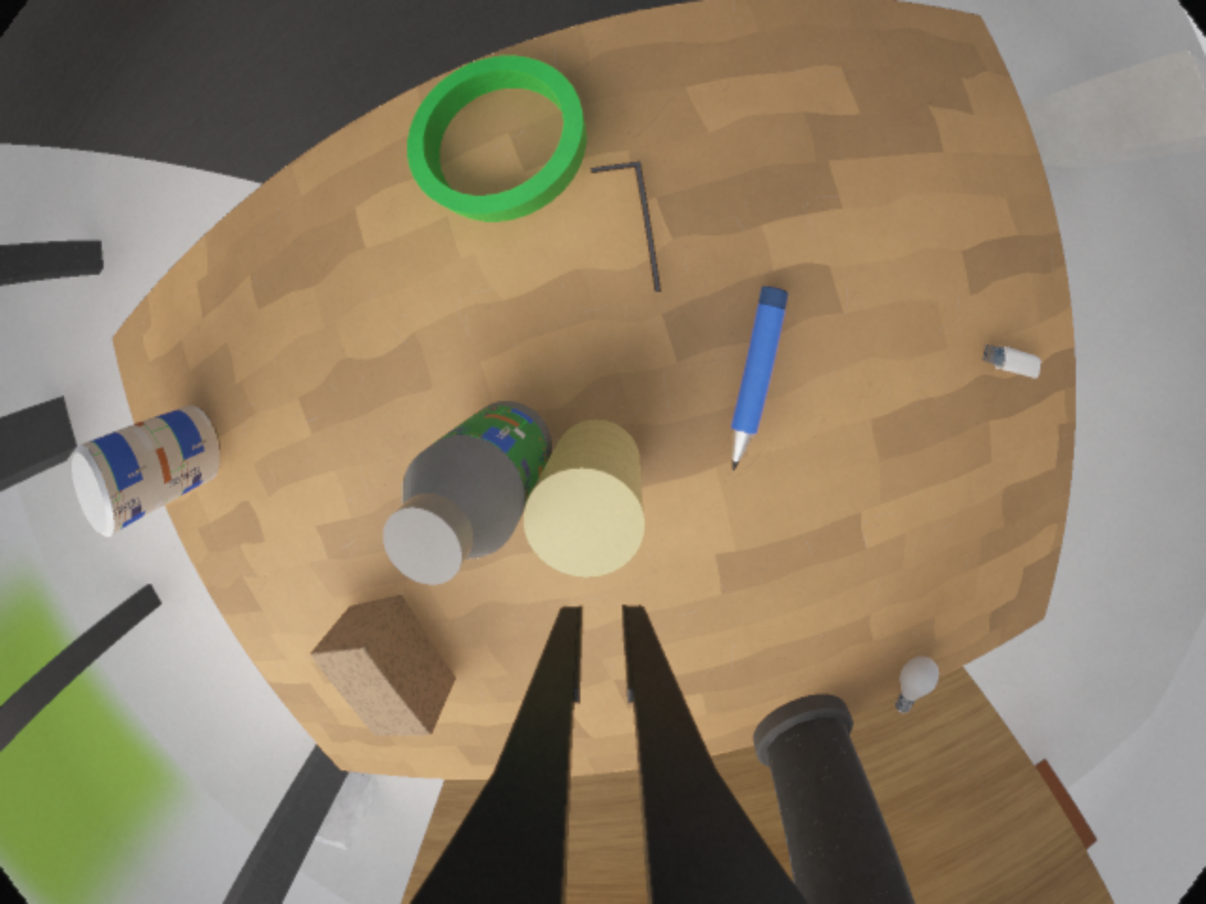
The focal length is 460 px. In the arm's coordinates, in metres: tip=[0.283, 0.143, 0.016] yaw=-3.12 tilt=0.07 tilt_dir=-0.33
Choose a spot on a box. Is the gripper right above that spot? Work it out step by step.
Box: pixel (387, 667)
Where the gripper would land: (610, 517)
Error right in the picture: about -0.149 m
Error up in the picture: about -0.130 m
Picture right, in the arm's axes = (cos(yaw), sin(yaw)) = (cos(-3.12), sin(-3.12)) = (-1.000, -0.022)
Picture up, in the arm's axes = (-sin(yaw), cos(yaw)) = (0.022, -1.000)
Move = error right * picture right + error up * picture up = -0.149 * (-1.000, -0.022) + (-0.130) * (0.022, -1.000) = (0.146, 0.133) m
Target = tip + move = (0.283, 0.143) + (0.146, 0.133) = (0.429, 0.276) m
Distance to move = sqrt(0.146^2 + 0.133^2) = 0.197 m
Lined up (within 0.02 m)? 0.197 >= 0.02, so no
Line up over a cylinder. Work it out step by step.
Cylinder: pixel (588, 501)
Where the gripper would land: (610, 517)
Error right in the picture: about -0.009 m
Error up in the picture: about 0.007 m
Picture right, in the arm's axes = (cos(yaw), sin(yaw)) = (cos(-3.12), sin(-3.12)) = (-1.000, -0.022)
Picture up, in the arm's axes = (-sin(yaw), cos(yaw)) = (0.022, -1.000)
Move = error right * picture right + error up * picture up = -0.009 * (-1.000, -0.022) + 0.007 * (0.022, -1.000) = (0.009, -0.007) m
Target = tip + move = (0.283, 0.143) + (0.009, -0.007) = (0.292, 0.136) m
Distance to move = sqrt(0.009^2 + (-0.007)^2) = 0.011 m
Lined up already (within 0.02 m)? 0.011 < 0.02, so yes
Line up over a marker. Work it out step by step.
Marker: pixel (758, 368)
Where the gripper would land: (610, 517)
Error right in the picture: about 0.075 m
Error up in the picture: about 0.053 m
Picture right, in the arm's axes = (cos(yaw), sin(yaw)) = (cos(-3.12), sin(-3.12)) = (-1.000, -0.022)
Picture up, in the arm's axes = (-sin(yaw), cos(yaw)) = (0.022, -1.000)
Move = error right * picture right + error up * picture up = 0.075 * (-1.000, -0.022) + 0.053 * (0.022, -1.000) = (-0.074, -0.055) m
Target = tip + move = (0.283, 0.143) + (-0.074, -0.055) = (0.209, 0.088) m
Distance to move = sqrt((-0.074)^2 + (-0.055)^2) = 0.092 m
Lined up already (within 0.02 m)? 0.092 >= 0.02, so no
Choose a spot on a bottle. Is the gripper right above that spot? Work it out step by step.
Bottle: pixel (468, 492)
Where the gripper would land: (610, 517)
Error right in the picture: about -0.051 m
Error up in the picture: about 0.019 m
Picture right, in the arm's axes = (cos(yaw), sin(yaw)) = (cos(-3.12), sin(-3.12)) = (-1.000, -0.022)
Picture up, in the arm's axes = (-sin(yaw), cos(yaw)) = (0.022, -1.000)
Move = error right * picture right + error up * picture up = -0.051 * (-1.000, -0.022) + 0.019 * (0.022, -1.000) = (0.051, -0.018) m
Target = tip + move = (0.283, 0.143) + (0.051, -0.018) = (0.334, 0.125) m
Distance to move = sqrt(0.051^2 + (-0.018)^2) = 0.054 m
Lined up (within 0.02 m)? 0.054 >= 0.02, so no
